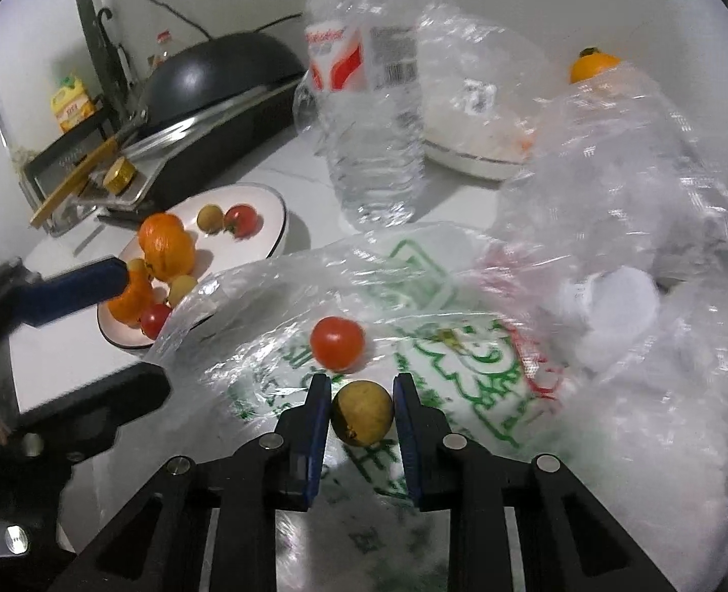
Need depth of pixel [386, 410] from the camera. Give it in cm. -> approx. 11.1 centimeters
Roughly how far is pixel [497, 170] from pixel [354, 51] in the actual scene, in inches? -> approx. 6.2 inches
